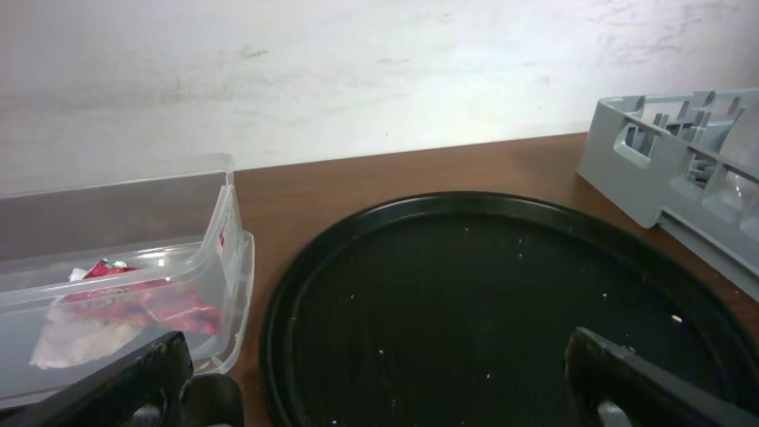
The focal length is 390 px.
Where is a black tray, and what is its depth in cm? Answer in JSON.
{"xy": [431, 303], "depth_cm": 34.3}
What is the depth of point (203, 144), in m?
0.58
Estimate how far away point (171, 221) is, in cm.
42.1
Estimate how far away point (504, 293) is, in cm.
35.1
